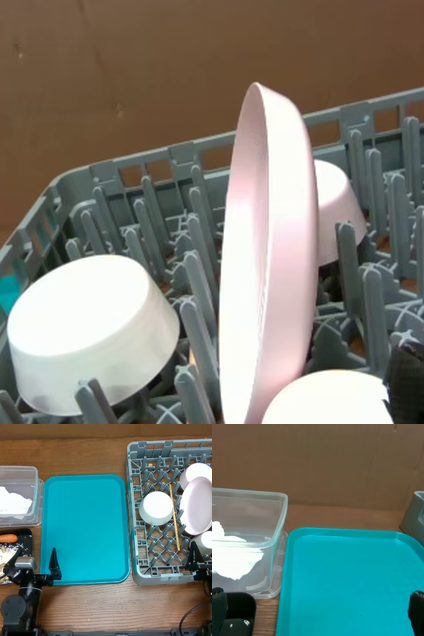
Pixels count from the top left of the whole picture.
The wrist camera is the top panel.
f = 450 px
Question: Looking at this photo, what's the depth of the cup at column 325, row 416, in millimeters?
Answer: 152 millimeters or so.

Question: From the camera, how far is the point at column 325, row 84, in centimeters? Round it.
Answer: 57 centimeters, roughly.

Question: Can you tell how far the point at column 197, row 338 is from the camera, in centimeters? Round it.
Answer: It's 26 centimeters away.

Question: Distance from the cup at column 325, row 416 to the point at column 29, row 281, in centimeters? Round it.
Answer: Roughly 30 centimeters.

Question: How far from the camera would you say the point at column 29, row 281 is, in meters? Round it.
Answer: The camera is 0.38 meters from the point at column 29, row 281.

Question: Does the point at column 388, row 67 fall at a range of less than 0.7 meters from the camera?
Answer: Yes.

